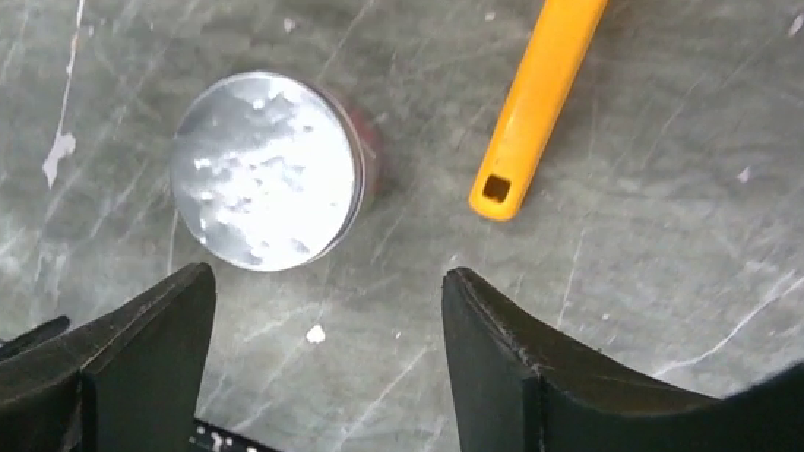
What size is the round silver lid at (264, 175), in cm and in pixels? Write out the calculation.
Actual size: about 8.2 cm
Edges: (241, 75), (287, 268)
Apparent size = sqrt((287 - 241)^2 + (268 - 75)^2) = 198 px
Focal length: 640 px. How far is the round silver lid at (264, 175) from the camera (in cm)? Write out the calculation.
Distance from the camera = focal length * actual size / apparent size = 640 * 8.2 / 198 = 26.5 cm
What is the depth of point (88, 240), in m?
0.360
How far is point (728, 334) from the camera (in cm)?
29.2
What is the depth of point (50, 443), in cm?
7.1
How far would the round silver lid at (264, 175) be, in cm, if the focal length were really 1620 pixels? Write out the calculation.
Distance from the camera = focal length * actual size / apparent size = 1620 * 8.2 / 198 = 67.1 cm
